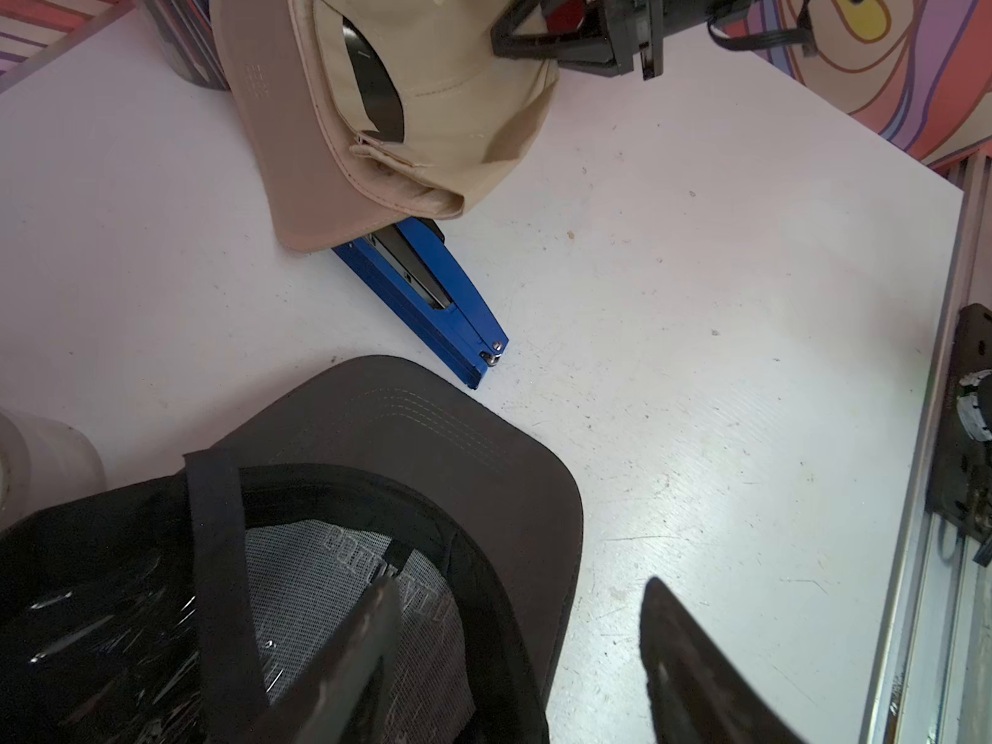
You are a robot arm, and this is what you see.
Operator: How far must you still advance to be level with the beige baseball cap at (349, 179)?
Options: 3 cm | 11 cm | 6 cm | 21 cm
Robot: 21 cm
Operator: Is the tape roll positioned to the left or right of the gripper in this frame?
Options: left | right
Robot: left
Operator: How far ahead of the fingertips, along the approach axis, is the tape roll?
Options: 4 cm | 10 cm | 6 cm | 16 cm
Robot: 10 cm
